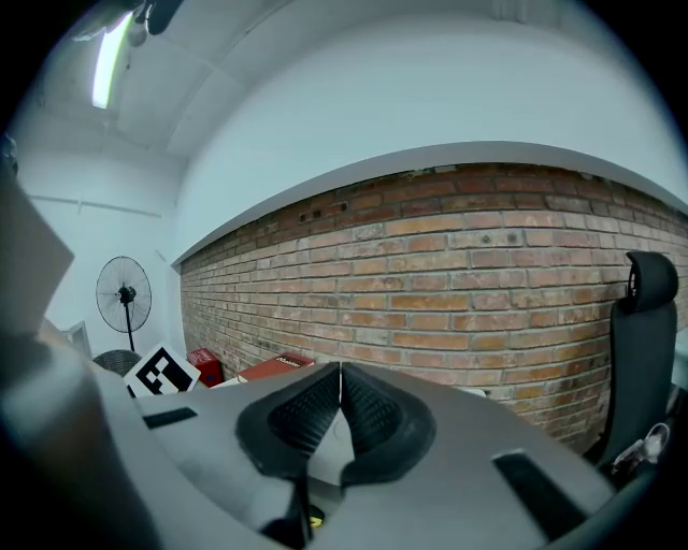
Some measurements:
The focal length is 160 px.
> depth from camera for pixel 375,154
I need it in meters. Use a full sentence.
Pixel 375,154 is at a depth of 0.366 m.
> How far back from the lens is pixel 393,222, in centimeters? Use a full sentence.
The distance between the lens and pixel 393,222 is 47.8 cm.
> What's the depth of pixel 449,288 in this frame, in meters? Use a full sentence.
The camera is separated from pixel 449,288 by 0.403 m.
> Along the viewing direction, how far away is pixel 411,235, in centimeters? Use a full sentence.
The camera is separated from pixel 411,235 by 45.5 cm.
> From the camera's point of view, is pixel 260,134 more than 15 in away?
yes
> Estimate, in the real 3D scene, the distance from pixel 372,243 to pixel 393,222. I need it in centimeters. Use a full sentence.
Taking depth into account, pixel 372,243 and pixel 393,222 are 9.3 cm apart.
